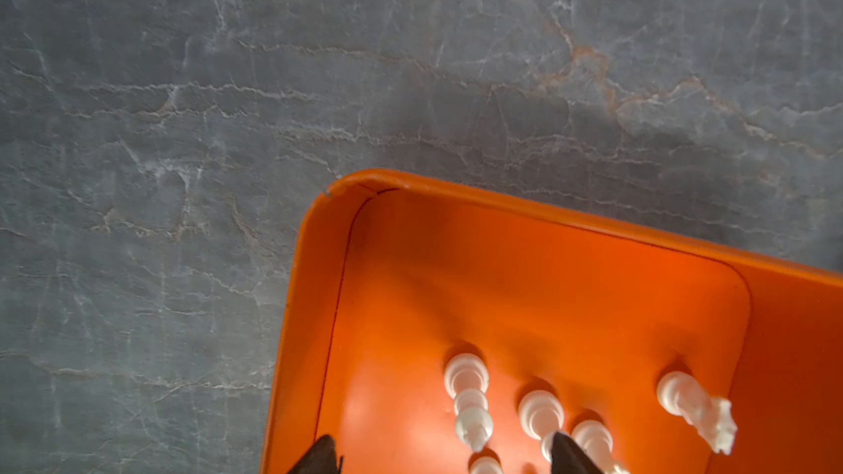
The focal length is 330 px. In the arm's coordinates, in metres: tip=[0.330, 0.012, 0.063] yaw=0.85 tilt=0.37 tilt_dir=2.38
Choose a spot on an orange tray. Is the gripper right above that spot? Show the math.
Orange tray: at (434, 270)
Spot straight below the gripper: (440, 368)
Offset right in the image ~ -0.003 m
Offset up in the image ~ 0.041 m
Image right, in the arm's axes = (cos(yaw), sin(yaw)) = (cos(0.85), sin(0.85)) = (0.660, 0.751)
Image up, in the arm's axes = (-sin(yaw), cos(yaw)) = (-0.751, 0.660)
Move = offset right * image right + offset up * image up = -0.003 * (0.660, 0.751) + 0.041 * (-0.751, 0.660) = (-0.033, 0.025) m
Target = tip + move = (0.330, 0.012) + (-0.033, 0.025) = (0.297, 0.037) m
Length of the move = sqrt((-0.033)**2 + 0.025**2) = 0.041 m
Lined up (within 0.02 m)? 0.041 >= 0.02, so no
